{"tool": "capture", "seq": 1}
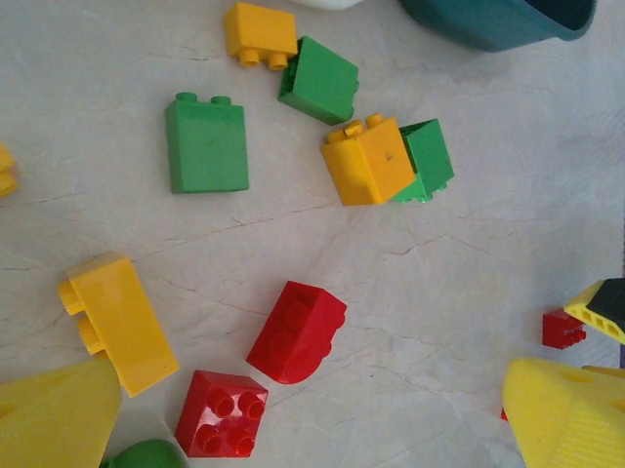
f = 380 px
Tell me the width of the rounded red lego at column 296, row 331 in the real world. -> 0.036 m
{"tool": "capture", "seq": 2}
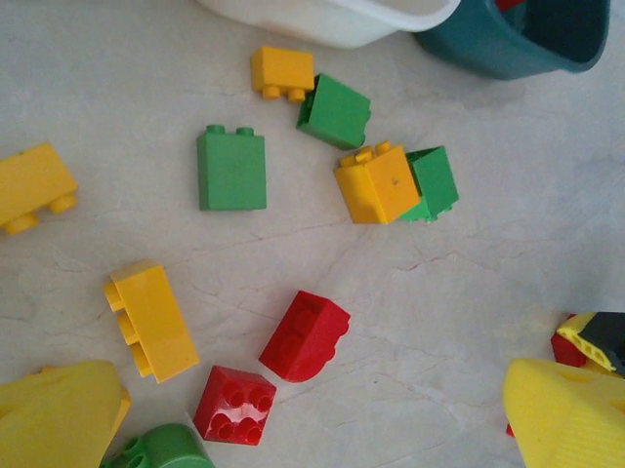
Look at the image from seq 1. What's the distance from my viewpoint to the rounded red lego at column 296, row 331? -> 0.179 m
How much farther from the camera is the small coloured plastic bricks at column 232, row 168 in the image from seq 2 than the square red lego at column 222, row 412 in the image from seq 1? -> 0.025 m
